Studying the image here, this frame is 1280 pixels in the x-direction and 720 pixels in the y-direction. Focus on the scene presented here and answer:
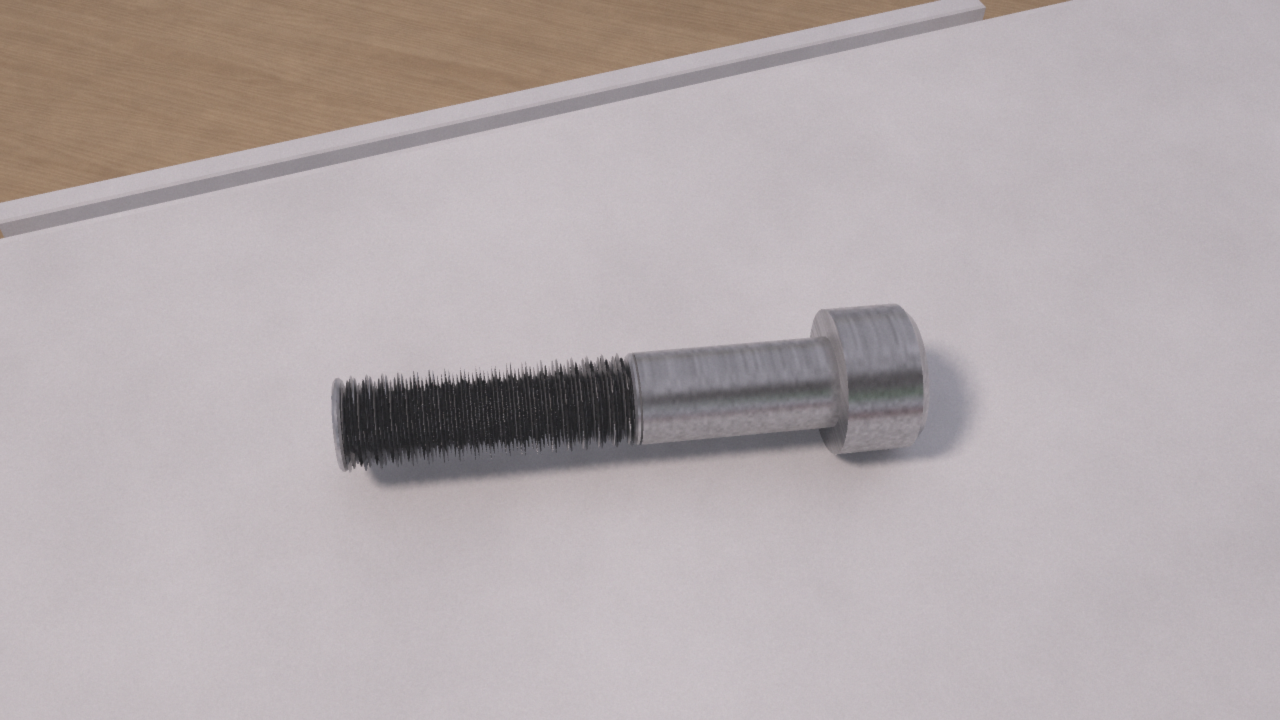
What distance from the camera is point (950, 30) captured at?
0.41 metres

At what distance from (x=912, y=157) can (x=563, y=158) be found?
9.4 centimetres

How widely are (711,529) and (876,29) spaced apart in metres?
0.39

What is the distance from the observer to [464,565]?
26.8 centimetres

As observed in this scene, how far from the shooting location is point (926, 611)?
0.26m

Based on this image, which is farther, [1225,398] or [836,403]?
[1225,398]

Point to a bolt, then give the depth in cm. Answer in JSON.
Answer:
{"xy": [661, 396], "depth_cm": 26.9}

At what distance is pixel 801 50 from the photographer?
600 millimetres

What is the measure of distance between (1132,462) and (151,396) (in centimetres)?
21.6

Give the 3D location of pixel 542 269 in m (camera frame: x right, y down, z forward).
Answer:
(-0.024, -0.022, 0.325)

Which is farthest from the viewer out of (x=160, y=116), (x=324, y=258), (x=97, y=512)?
(x=160, y=116)

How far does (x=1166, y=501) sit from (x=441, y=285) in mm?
171

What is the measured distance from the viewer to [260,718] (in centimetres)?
24.4

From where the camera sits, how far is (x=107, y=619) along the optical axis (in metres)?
0.26

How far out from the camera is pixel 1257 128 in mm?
371

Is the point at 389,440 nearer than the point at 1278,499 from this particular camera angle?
Yes

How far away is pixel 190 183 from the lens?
1.725 feet

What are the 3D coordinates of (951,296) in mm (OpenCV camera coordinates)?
(76, -15, 323)
